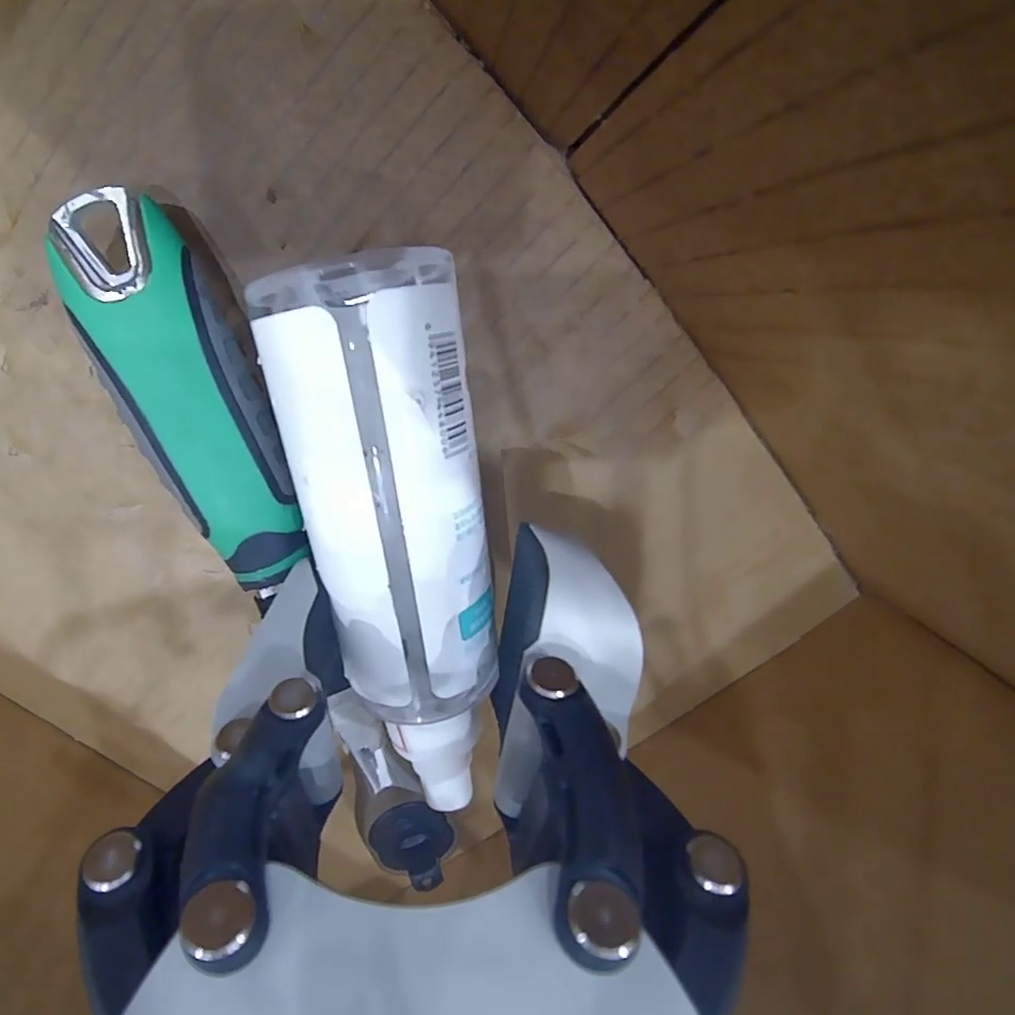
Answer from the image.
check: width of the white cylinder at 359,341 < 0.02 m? Nope.
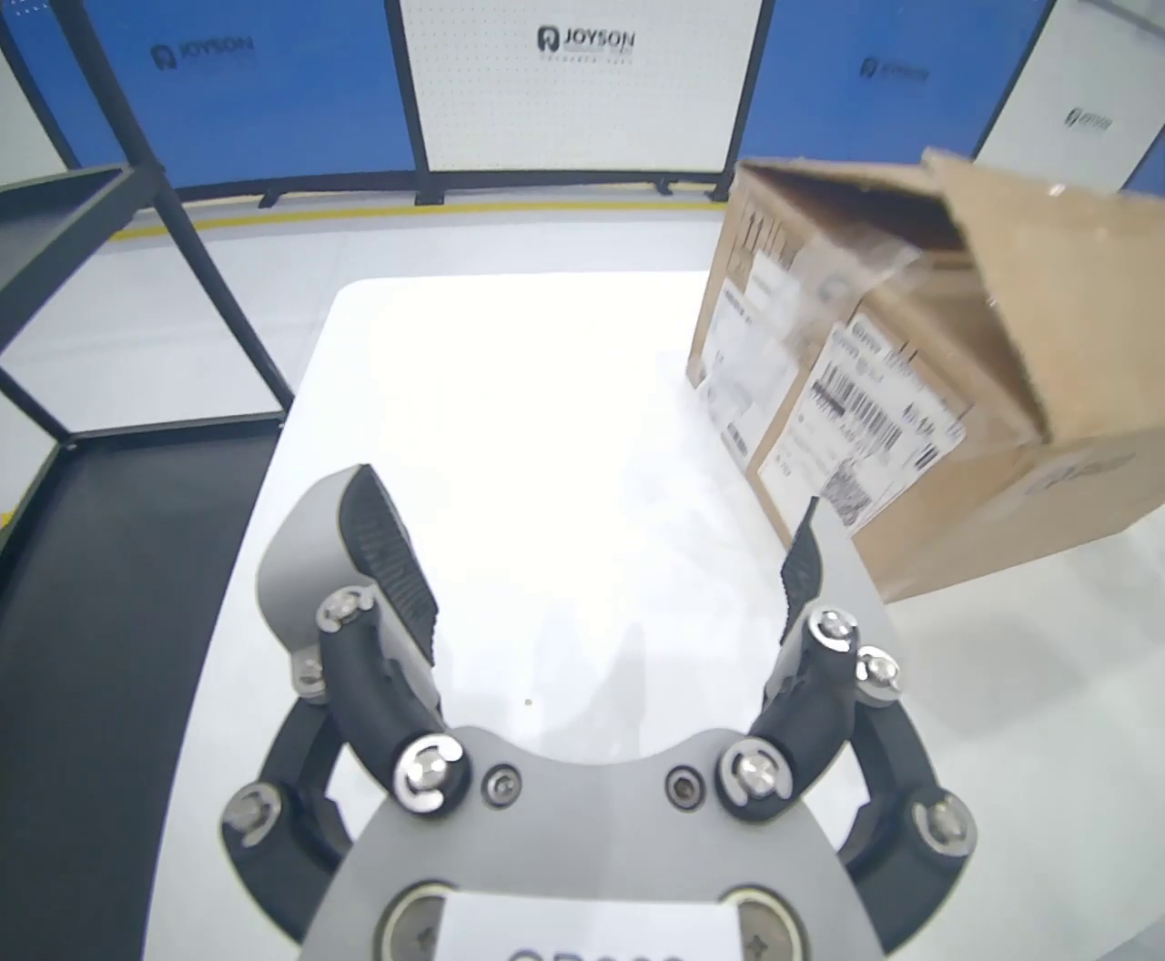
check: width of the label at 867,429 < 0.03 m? Nope.
